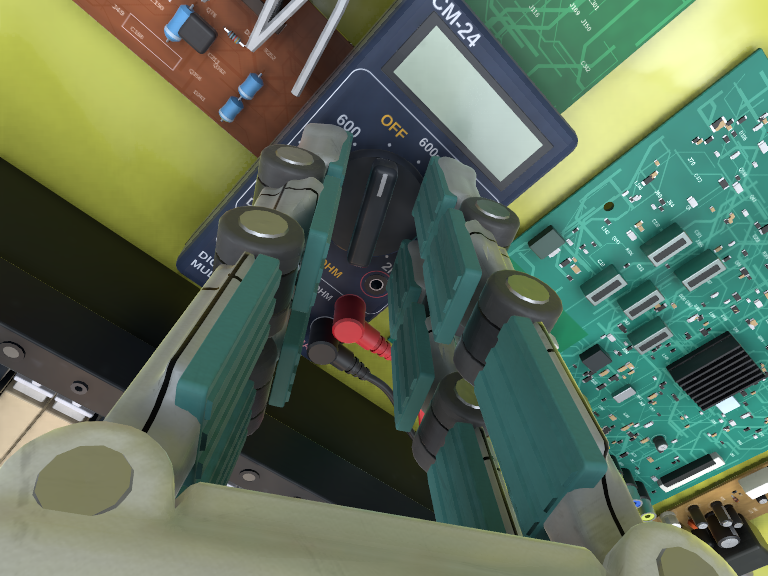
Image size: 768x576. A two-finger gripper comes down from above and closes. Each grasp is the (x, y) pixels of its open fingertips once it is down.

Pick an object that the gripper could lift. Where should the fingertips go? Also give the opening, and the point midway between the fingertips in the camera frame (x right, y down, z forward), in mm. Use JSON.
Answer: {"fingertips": [[606, 356], [690, 305]], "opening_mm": 40, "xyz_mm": [111, 18, 229]}

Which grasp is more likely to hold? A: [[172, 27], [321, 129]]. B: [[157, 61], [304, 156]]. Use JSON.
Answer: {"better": "B", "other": "blocked"}

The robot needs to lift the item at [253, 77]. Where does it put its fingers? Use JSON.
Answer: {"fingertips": [[186, 164], [307, 16]]}

